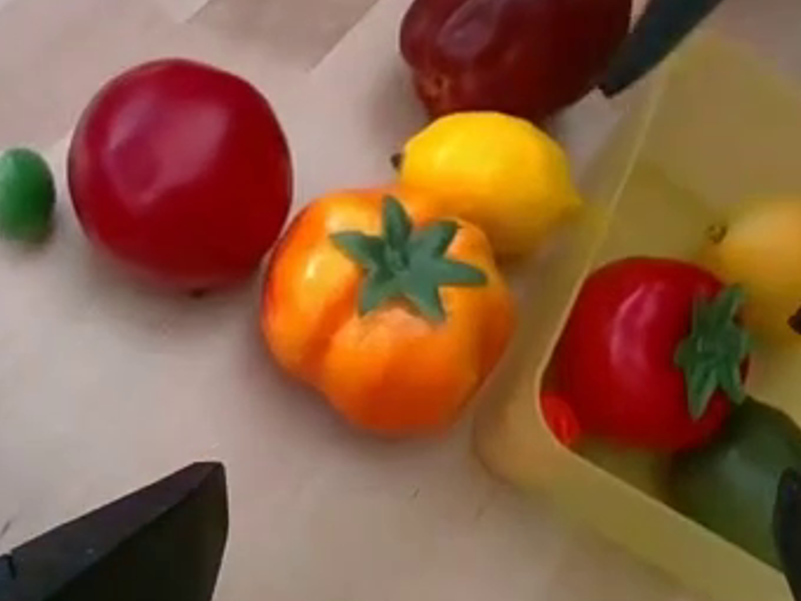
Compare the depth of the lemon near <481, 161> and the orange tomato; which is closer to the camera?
orange tomato
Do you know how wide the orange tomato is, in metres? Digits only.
0.076
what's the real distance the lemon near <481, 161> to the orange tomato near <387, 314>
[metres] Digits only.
0.080
